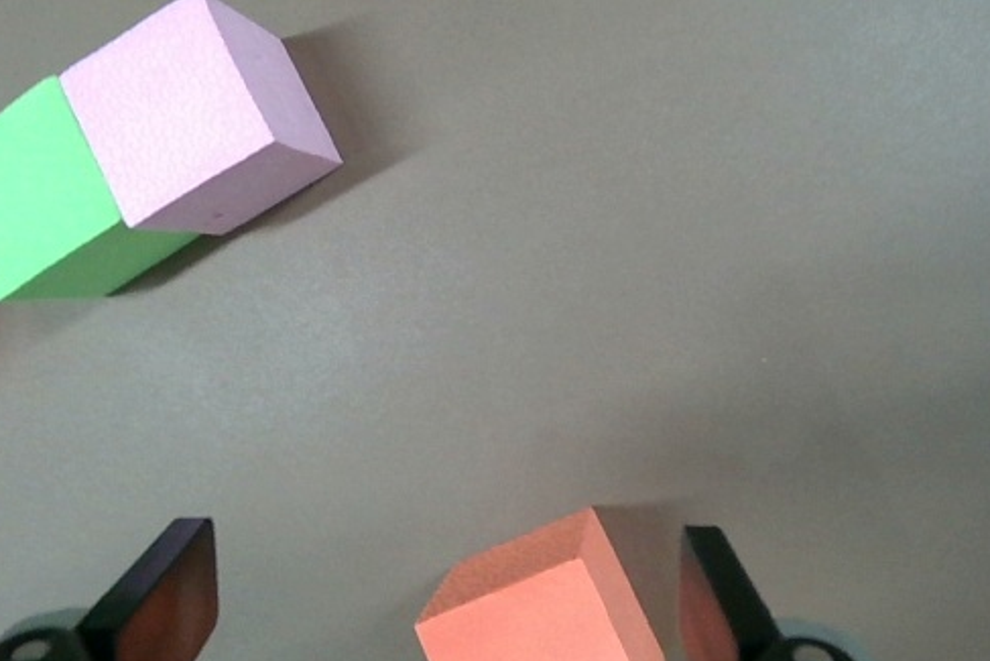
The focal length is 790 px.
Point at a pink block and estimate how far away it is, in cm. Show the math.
Pixel: (204, 131)
Edge pixels: (146, 20), (248, 219)
Span in the image = √((248 - 146)² + (219 - 20)²) = 224 px
Physical span ≈ 8.1 cm
Distance from the camera = focal length · physical span / span in the image = 790 · 8.1 / 224 = 28.6 cm
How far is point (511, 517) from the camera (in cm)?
30.3
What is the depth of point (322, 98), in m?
0.320
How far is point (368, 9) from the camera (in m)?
0.317
